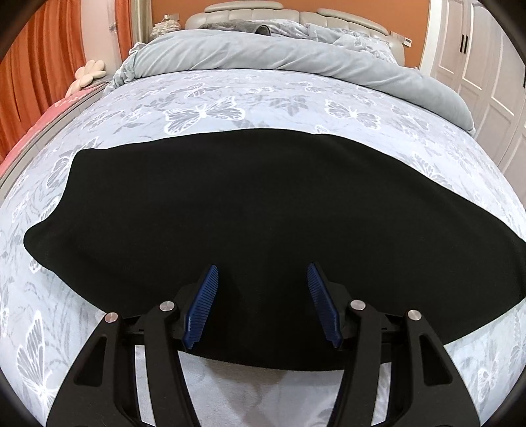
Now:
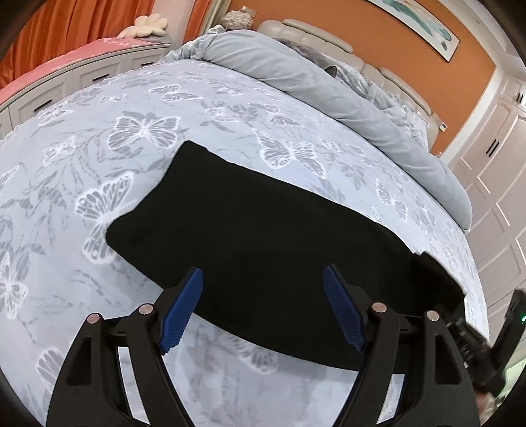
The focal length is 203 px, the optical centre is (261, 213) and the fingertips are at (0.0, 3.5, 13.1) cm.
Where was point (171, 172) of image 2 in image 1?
[70, 180]
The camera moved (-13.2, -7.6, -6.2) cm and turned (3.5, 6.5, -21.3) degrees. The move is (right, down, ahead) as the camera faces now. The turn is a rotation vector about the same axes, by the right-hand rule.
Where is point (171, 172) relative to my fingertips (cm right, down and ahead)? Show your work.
Same point in image 1: (70, 180)
Lens distortion: too large to triangulate
Depth by eye ≈ 20.8 cm
Right of the camera ≈ -10.1 cm
Down from the camera ≈ -4.5 cm
Offset = (right, down, depth) - fingertips = (-10.1, -4.5, 20.8) - (0.0, 3.5, 13.1) = (-10.1, -8.0, 7.7) cm
If I closed now, would that point be between the fingertips? no
